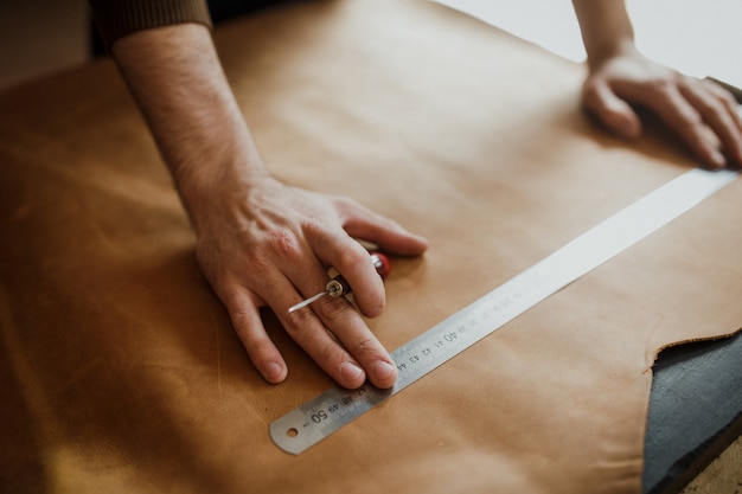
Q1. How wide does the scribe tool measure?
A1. around 13mm

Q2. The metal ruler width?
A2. around 24mm

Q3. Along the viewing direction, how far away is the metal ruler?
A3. around 590mm

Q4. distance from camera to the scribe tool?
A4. around 568mm

